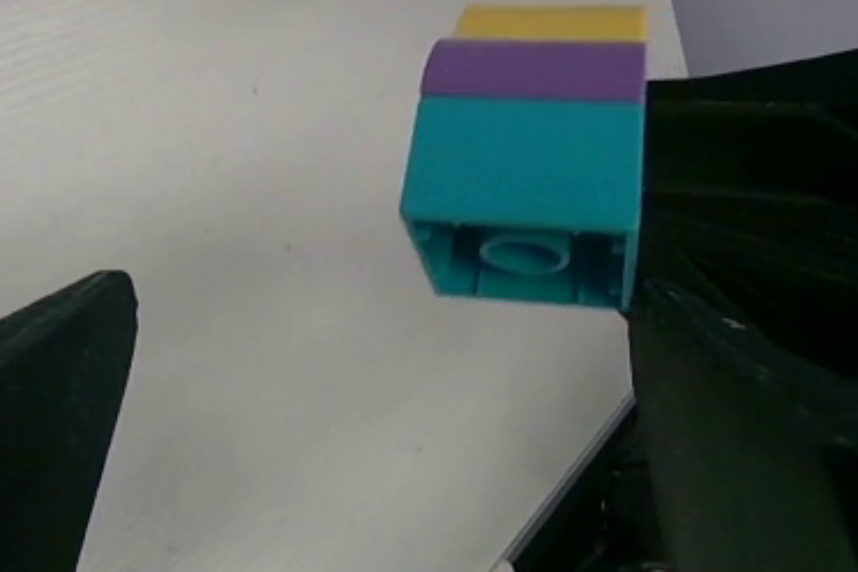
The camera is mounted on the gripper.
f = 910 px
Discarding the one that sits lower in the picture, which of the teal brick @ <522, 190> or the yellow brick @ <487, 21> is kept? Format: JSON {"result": "the yellow brick"}
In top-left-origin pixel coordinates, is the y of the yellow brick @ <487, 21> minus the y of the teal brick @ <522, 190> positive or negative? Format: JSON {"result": "negative"}
